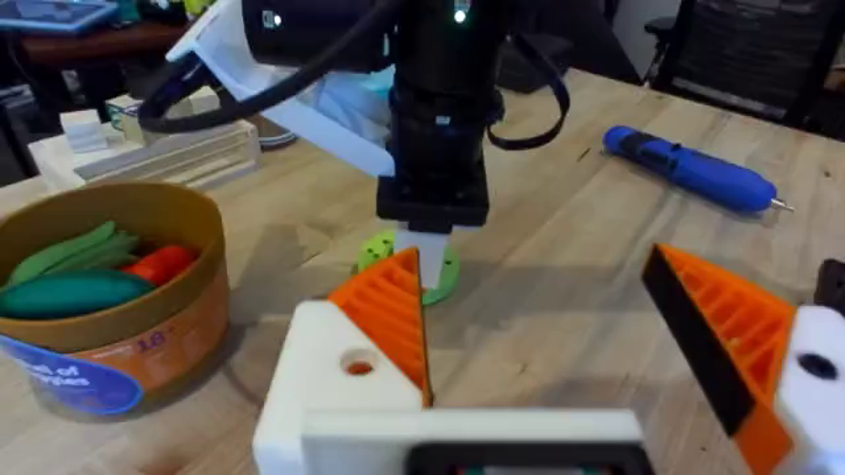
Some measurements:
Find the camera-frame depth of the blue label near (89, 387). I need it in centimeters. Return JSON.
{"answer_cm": 27.2}
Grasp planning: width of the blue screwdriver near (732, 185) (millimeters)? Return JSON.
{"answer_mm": 43}
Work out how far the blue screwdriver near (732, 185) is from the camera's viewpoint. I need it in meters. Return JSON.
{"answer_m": 0.535}
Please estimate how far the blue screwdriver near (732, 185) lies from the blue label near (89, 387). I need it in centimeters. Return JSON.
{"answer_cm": 61.4}
